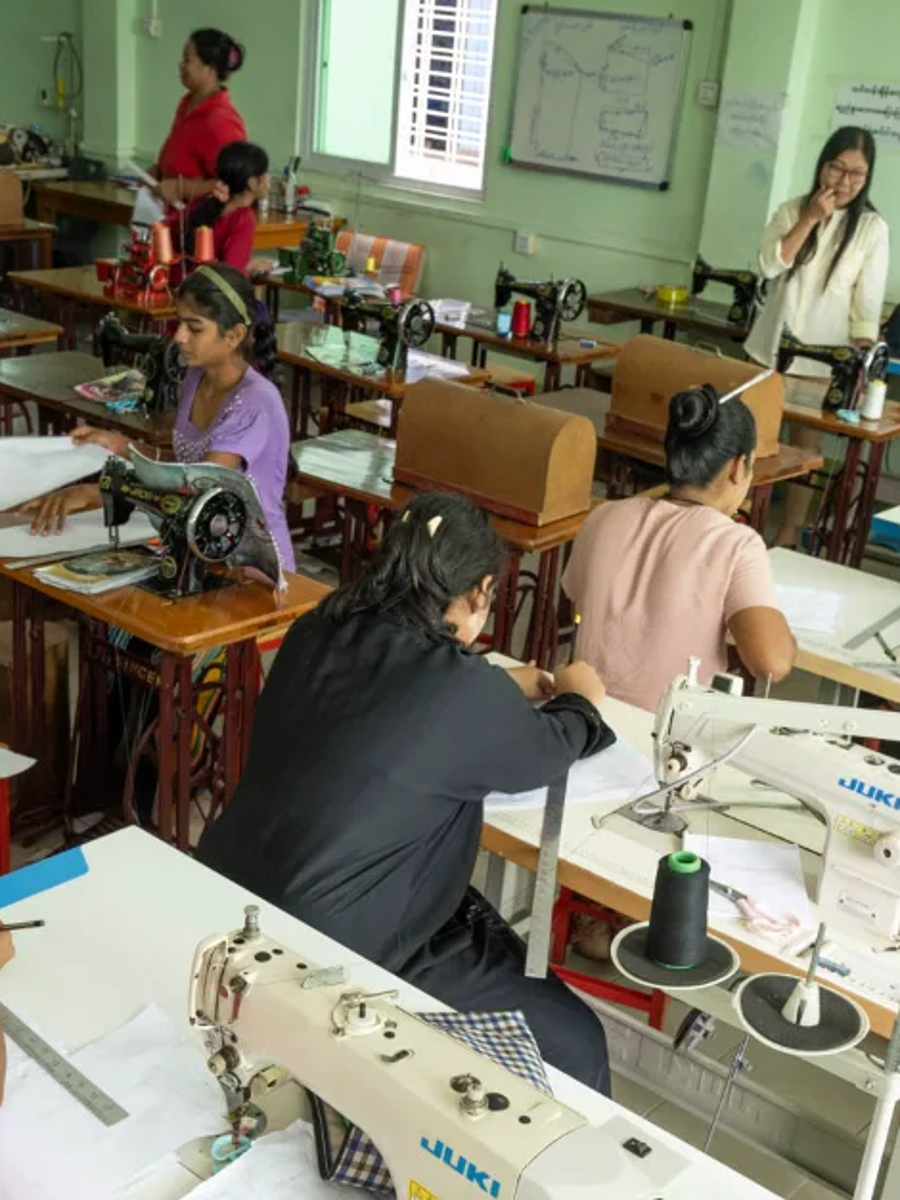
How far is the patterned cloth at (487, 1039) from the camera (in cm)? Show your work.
Edges: (318, 1167), (525, 1021)
Real size ≈ 27.6 cm
Apparent size = √((525 − 318)² + (1167 − 1021)²) = 253 px
Focal length ≈ 1590 px
Depth = focal length × real size / apparent size = 1590 × 27.6 / 253 = 173.5 cm
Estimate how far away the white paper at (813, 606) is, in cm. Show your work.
Edges: (776, 605), (842, 613)
Real size ≈ 15.1 cm
Apparent size = √((842 − 776)² + (613 − 605)²) = 66 px
Depth = focal length × real size / apparent size = 1590 × 15.1 / 66 = 363.8 cm
